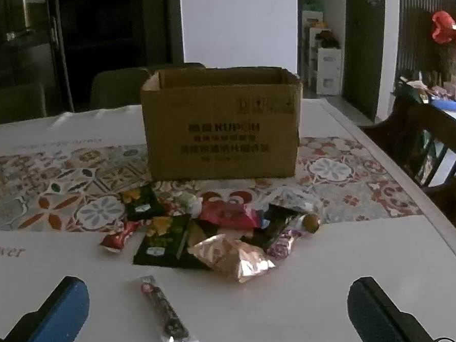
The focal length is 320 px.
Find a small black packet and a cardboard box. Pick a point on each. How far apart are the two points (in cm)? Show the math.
Small black packet: at (141, 202), depth ≈ 42.8 cm
Cardboard box: at (212, 122), depth ≈ 44.7 cm
Gap across the image ≈ 15.1 cm
Depth gap = 44.7 - 42.8 = 1.9 cm
Total distance = √(gap across the image² + depth gap²) = √(15.1² + 1.9²) = 15.2 cm
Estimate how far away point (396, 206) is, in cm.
41.4
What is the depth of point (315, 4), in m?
3.718
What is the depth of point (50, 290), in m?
0.304
